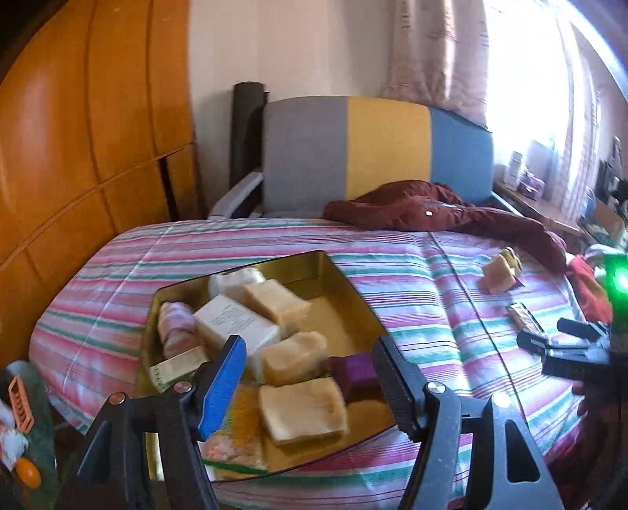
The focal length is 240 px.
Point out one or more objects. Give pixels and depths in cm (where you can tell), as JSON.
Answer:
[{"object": "orange wardrobe", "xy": [79, 137]}, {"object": "gold tin tray", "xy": [337, 274], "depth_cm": 34.0}, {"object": "white box", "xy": [235, 325], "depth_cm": 25.5}, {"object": "dark red jacket", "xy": [431, 207], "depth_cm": 49.5}]

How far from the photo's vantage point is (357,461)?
0.179 meters

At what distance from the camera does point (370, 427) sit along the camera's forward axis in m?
0.209

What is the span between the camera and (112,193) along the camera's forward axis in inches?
25.94

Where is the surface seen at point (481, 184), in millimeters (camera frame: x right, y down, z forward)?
(838, -437, 891)

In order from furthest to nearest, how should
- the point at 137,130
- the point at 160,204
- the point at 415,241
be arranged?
the point at 160,204
the point at 137,130
the point at 415,241

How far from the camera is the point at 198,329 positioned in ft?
0.887

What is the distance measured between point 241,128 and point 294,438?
1214 millimetres

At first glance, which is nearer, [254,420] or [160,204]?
[254,420]

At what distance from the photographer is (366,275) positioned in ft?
1.322

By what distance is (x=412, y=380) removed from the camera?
0.076m

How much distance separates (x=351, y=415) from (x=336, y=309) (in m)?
0.158

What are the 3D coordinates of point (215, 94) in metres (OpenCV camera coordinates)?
(-0.531, -1.027, 1.020)

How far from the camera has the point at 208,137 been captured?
46.68 inches

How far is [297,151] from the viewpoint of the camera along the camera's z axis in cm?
96.0

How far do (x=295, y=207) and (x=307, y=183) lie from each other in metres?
0.126

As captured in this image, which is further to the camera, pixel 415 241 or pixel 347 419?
pixel 415 241

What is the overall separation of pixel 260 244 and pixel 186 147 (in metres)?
1.065
